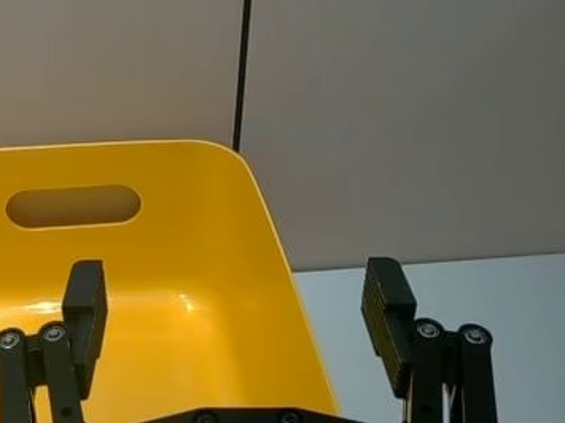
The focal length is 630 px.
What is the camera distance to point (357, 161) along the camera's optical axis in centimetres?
40.5

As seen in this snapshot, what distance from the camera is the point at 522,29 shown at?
1.198 feet

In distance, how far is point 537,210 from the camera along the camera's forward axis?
47.2 centimetres

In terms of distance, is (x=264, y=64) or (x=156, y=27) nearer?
(x=156, y=27)

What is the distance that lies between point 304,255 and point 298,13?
185mm

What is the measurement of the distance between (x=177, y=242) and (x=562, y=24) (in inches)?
10.31

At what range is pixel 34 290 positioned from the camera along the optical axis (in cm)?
39.7

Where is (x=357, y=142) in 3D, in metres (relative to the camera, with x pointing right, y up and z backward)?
(0.045, 0.043, -0.395)

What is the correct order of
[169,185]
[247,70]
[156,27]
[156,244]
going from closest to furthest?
[156,27] → [247,70] → [169,185] → [156,244]

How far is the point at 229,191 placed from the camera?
369mm

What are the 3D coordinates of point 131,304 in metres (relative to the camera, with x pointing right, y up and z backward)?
(-0.101, -0.062, -0.414)

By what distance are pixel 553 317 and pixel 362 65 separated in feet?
0.75

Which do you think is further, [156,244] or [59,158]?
[156,244]

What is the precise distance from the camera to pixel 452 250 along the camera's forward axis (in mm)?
482

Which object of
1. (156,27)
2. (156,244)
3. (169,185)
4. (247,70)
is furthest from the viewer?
(156,244)

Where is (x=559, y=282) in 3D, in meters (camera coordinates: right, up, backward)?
(0.197, -0.049, -0.486)

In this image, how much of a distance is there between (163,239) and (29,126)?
0.11m

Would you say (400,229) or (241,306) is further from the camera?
(400,229)

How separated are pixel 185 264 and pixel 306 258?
3.55 inches

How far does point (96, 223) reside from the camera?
391 millimetres

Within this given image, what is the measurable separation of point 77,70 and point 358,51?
0.16 meters

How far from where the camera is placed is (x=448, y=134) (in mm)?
406

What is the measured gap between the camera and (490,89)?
389 millimetres
